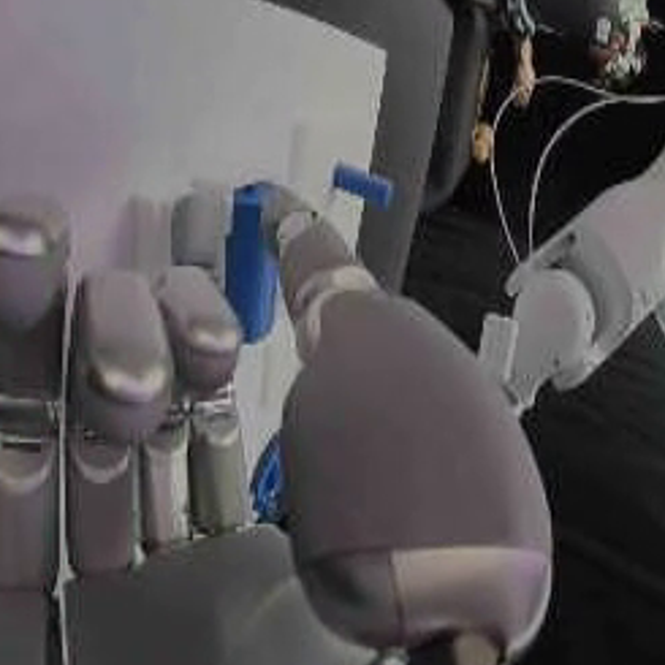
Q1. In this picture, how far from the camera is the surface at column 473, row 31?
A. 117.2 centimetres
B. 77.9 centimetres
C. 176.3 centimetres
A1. A. 117.2 centimetres

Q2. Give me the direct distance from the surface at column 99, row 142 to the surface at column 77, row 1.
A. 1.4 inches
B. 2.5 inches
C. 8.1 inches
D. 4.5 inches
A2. A. 1.4 inches

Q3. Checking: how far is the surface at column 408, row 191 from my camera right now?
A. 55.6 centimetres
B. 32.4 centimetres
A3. A. 55.6 centimetres

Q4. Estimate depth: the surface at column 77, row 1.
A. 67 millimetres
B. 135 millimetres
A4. A. 67 millimetres

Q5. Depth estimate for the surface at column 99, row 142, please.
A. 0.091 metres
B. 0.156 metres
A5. A. 0.091 metres

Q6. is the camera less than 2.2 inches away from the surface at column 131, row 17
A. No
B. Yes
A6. A. No

